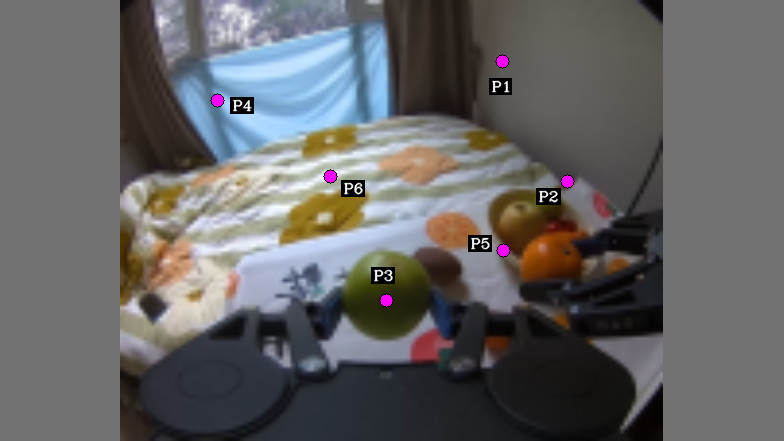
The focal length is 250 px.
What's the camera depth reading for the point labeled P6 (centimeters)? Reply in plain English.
It's roughly 88.3 cm from the lens.
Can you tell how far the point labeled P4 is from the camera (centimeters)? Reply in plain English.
The depth is 110.0 cm.
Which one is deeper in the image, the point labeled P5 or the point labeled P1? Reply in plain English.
The more distant is the point labeled P1.
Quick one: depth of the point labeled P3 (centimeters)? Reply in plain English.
11.8 cm.
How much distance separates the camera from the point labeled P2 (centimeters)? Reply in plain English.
88.9 cm.
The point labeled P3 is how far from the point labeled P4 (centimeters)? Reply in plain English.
164.4 cm or so.
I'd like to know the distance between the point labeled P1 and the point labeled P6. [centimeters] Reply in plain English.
Estimated: 106.1 cm.
